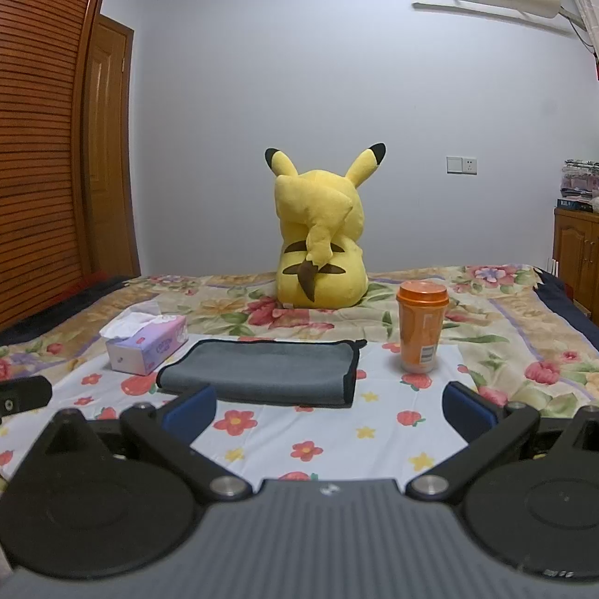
In the camera view, does sliding the orange cup away from the yellow plush toy mean moving it left or right?
Answer:
right
If the rule is 'grab the orange cup unless it is closer to the camera than the yellow plush toy', should the orange cup be grabbed?
Answer:
no
Counting the orange cup and the yellow plush toy, how many lie further right in the image than the yellow plush toy: none or one?
Answer:
one
To make the orange cup as far from the camera as the yellow plush toy, which way would the orange cup need to move, away from the camera or toward the camera?
Answer:
away from the camera
Facing the same way as the lens, would the tissue box at (137, 355) be off to your left or right?
Answer:
left
If the image centre were the origin and the x-axis pointed right, would the tissue box at (137, 355)'s x value be positive or negative?
Answer:
negative
